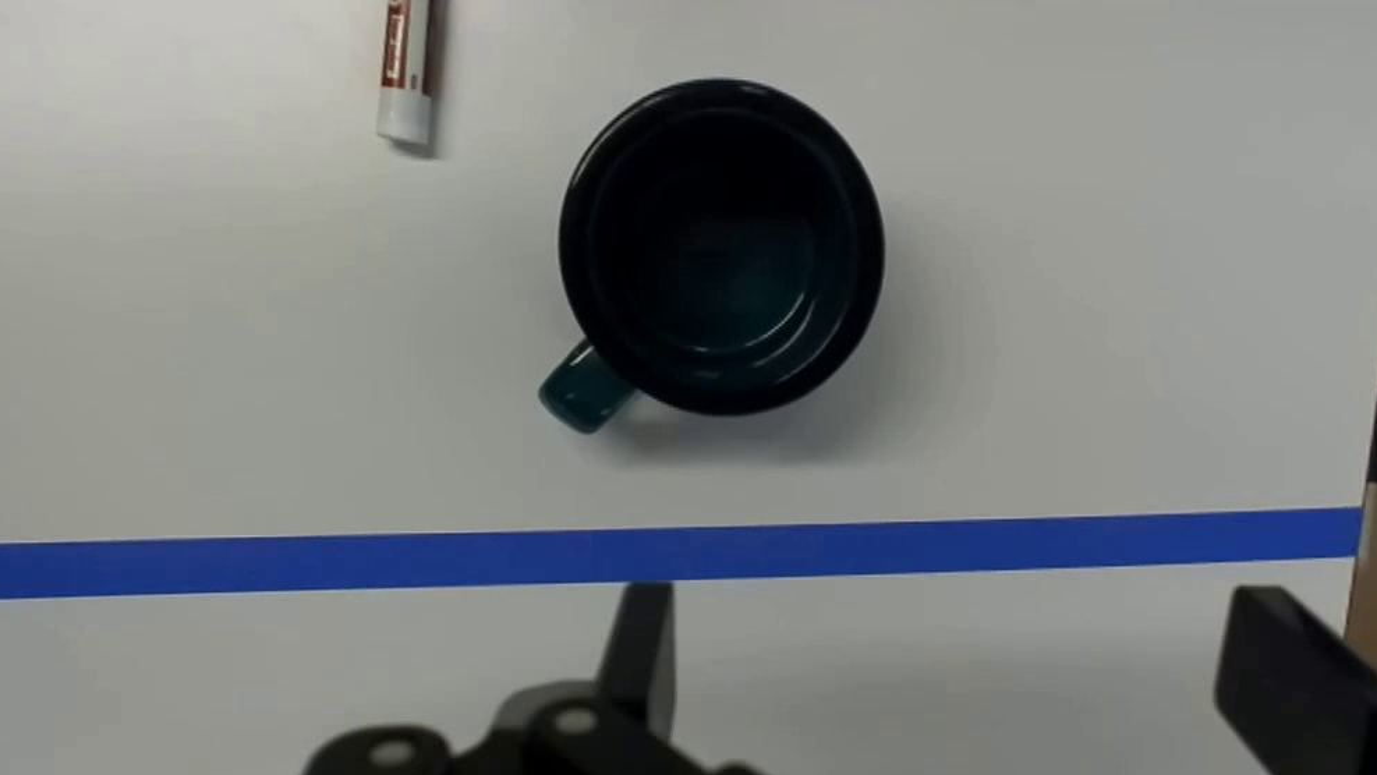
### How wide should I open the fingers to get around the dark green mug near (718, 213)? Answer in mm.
102 mm.

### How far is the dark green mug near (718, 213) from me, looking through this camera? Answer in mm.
395 mm.

